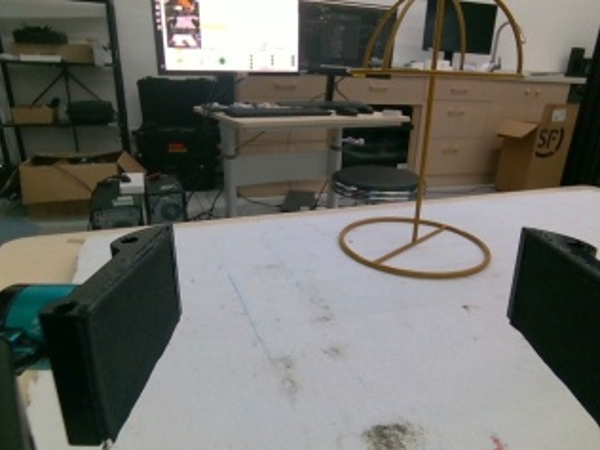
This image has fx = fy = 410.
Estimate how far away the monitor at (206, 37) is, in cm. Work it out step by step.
Physical size ≈ 58.6 cm
Opposite edges: (154, 37), (297, 37)
Size in pixels = 297 - 154 = 143 px
Distance from the camera = focal length · physical size / size in pixels = 410 · 58.6 / 143 = 168.0 cm
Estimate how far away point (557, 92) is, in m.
3.086
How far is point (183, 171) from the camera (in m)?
2.726
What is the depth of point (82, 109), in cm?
262.2
